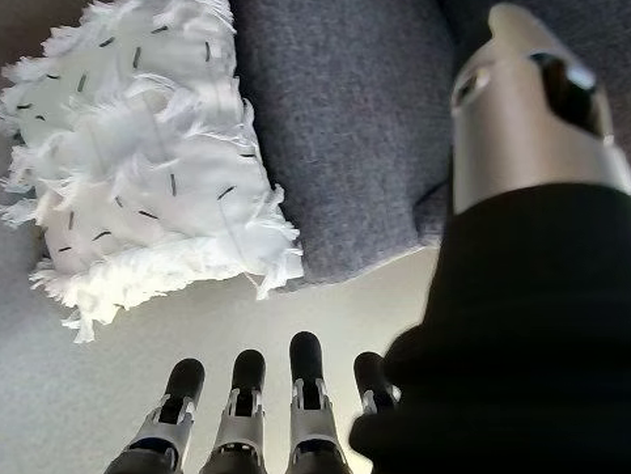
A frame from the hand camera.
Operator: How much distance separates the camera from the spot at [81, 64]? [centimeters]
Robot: It's roughly 47cm from the lens.
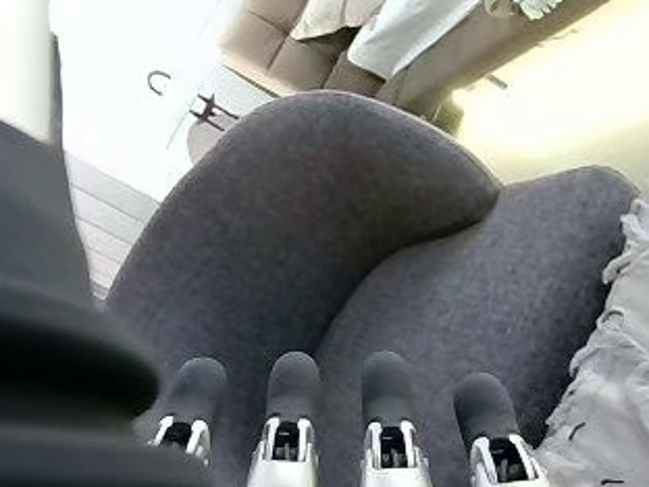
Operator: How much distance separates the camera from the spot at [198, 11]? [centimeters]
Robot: It's roughly 249cm from the lens.
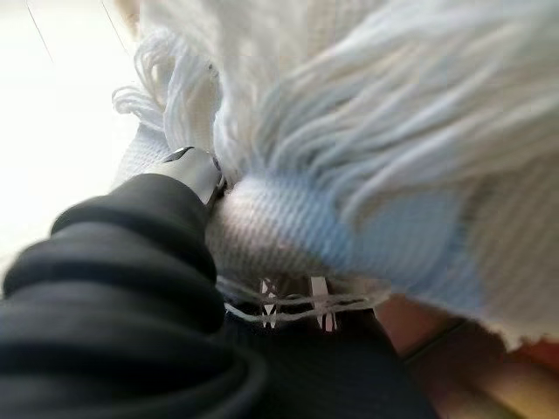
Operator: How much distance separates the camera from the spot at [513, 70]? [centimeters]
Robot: It's roughly 6cm from the lens.
